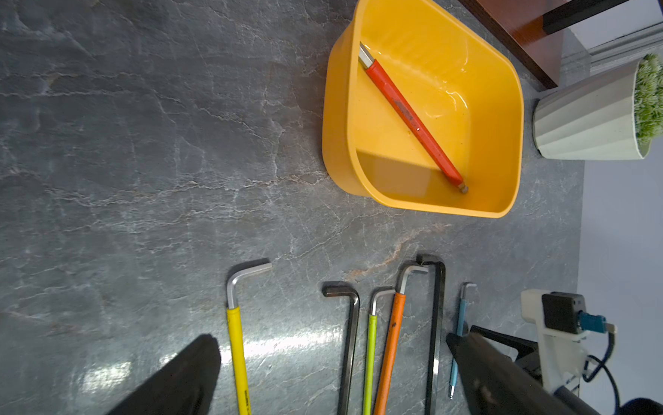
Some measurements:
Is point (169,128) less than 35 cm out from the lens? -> Yep.
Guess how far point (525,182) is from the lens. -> Around 43.2 cm.
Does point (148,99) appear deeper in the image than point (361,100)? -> Nope.
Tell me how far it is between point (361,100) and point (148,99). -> Around 17.5 cm.
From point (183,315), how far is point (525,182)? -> Around 52.1 cm.
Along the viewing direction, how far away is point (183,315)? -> Around 18.1 cm.
